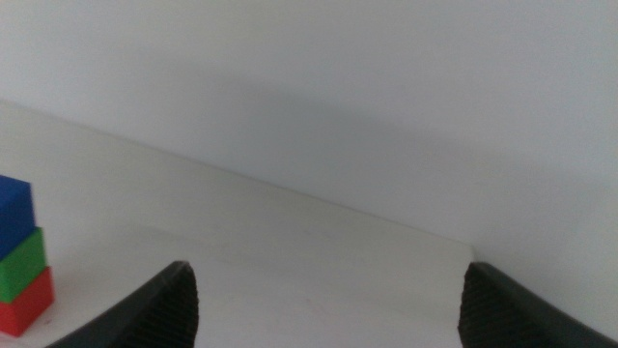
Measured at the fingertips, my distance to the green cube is 38 centimeters.
